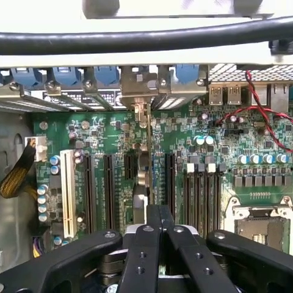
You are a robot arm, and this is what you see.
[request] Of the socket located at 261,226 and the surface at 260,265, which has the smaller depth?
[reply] the surface at 260,265
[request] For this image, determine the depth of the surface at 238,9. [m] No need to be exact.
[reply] 0.25 m
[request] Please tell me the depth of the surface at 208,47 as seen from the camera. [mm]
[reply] 87 mm
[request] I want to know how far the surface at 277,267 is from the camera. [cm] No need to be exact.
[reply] 8 cm
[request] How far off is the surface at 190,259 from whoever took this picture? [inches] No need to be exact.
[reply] 3 in
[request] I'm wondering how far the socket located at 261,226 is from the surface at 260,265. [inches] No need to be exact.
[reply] 7 in
